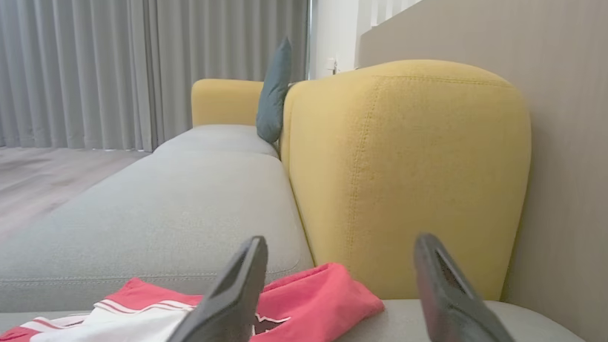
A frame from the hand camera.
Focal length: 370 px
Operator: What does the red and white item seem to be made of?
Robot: It seems to be made of soft fabric.
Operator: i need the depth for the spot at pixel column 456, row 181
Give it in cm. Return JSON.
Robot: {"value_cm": 51.5}
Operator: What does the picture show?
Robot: A gripper is over a grey and yellow sofa with a red and white cloth item on the seat, a cushion further back, and grey curtains behind.
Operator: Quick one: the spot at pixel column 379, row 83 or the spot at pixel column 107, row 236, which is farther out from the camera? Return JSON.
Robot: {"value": "spot at pixel column 107, row 236"}
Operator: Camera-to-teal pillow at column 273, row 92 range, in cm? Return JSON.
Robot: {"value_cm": 181.6}
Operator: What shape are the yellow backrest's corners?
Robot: Rounded
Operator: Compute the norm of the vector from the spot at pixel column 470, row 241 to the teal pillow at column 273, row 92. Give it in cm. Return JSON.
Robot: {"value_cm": 142.0}
